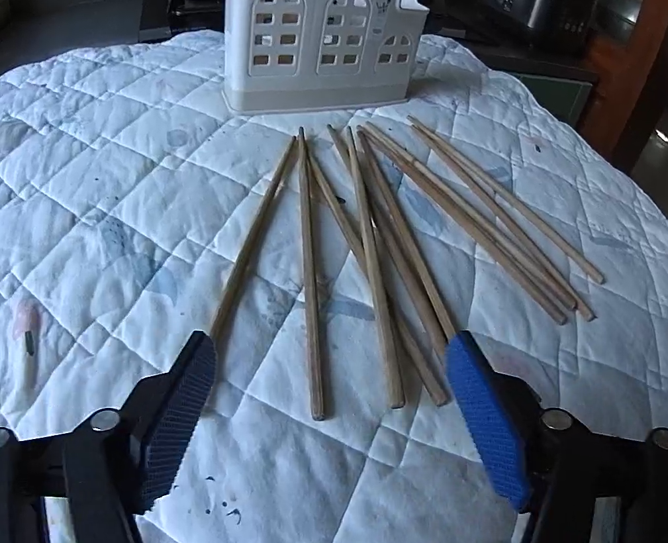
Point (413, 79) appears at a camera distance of 18.0 inches.
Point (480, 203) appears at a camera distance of 12.1 inches.
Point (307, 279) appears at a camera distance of 8.9 inches.
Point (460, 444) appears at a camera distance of 7.0 inches.
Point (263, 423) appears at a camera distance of 6.8 inches.
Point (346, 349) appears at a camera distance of 8.1 inches.
